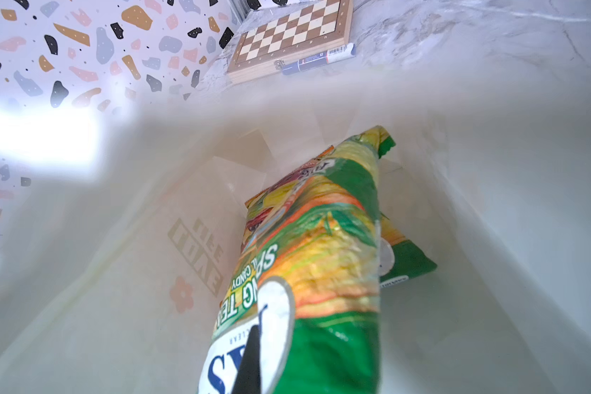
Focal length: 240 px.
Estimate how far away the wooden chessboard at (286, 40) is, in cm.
44.5
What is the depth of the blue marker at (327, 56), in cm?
40.2
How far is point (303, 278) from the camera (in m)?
0.073
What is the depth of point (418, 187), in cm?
25.8
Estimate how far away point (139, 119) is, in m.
0.611
